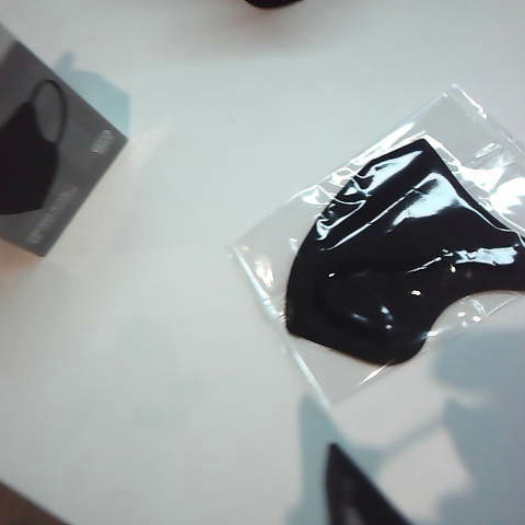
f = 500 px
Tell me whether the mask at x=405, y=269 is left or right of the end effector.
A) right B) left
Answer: A) right
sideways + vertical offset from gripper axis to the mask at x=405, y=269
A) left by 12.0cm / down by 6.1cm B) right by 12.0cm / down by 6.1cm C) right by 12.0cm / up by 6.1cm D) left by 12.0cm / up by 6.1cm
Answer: B) right by 12.0cm / down by 6.1cm
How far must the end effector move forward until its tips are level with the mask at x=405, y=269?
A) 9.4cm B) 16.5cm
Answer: B) 16.5cm
